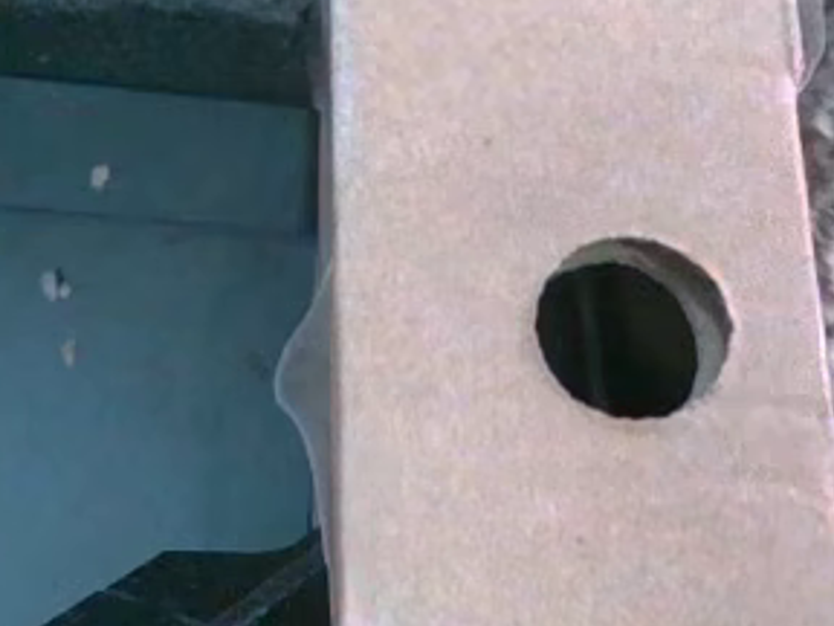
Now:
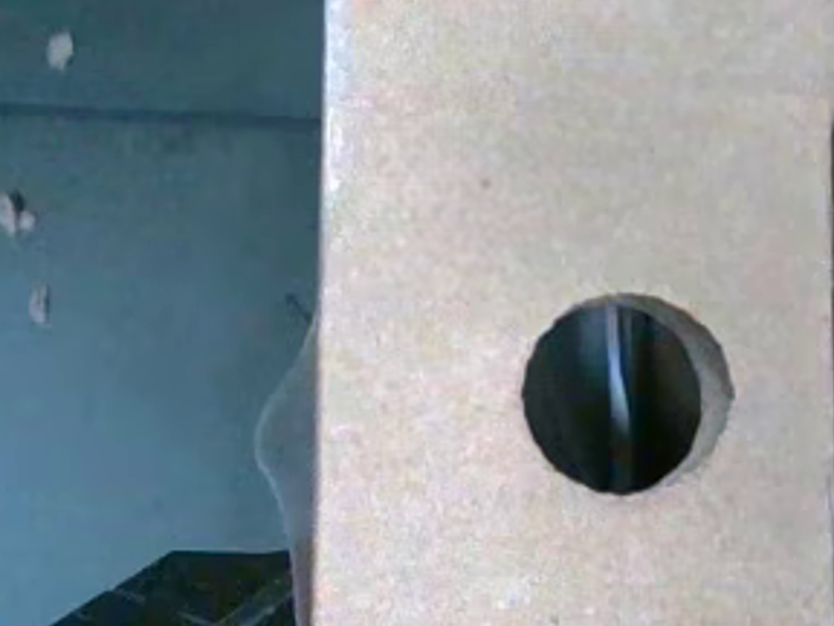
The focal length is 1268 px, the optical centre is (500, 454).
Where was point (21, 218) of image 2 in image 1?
[61, 289]
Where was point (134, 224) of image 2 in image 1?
[143, 298]
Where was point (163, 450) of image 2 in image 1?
[155, 462]
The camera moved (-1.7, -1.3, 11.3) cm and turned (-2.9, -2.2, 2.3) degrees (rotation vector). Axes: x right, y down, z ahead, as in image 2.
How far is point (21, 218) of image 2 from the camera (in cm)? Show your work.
In image 1: (61, 289)
Lens distortion: small
Without the rotation = (61, 289) rotated by (2.9, 2.2, -2.3) degrees = (104, 243)
Parallax in x = 104 - 21 = 83 px
Pixels from centre = 104 - 500 = -396 px
Depth = (focal length × move right - pixels from centre × move ahead) / parallax = (1268 × (-1.7) - (-396) × 11.3) / 83 = (-2155.6 - (-4474.8)) / 83 = 2319.2 / 83 = 27.9 cm
